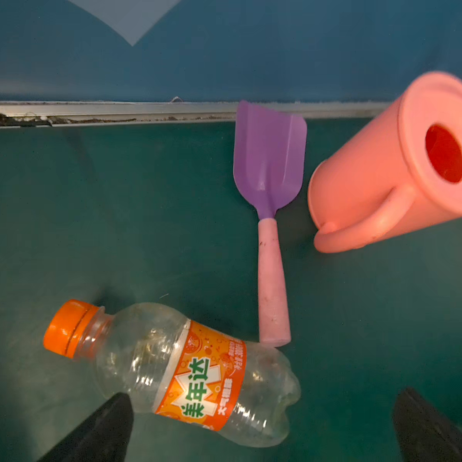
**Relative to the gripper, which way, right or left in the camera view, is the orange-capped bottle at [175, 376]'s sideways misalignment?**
left

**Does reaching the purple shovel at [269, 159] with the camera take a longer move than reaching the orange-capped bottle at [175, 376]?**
yes

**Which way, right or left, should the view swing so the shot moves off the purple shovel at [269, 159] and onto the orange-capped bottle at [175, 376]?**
left

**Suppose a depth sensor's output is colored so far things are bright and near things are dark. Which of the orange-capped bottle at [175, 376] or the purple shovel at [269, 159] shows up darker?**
the orange-capped bottle

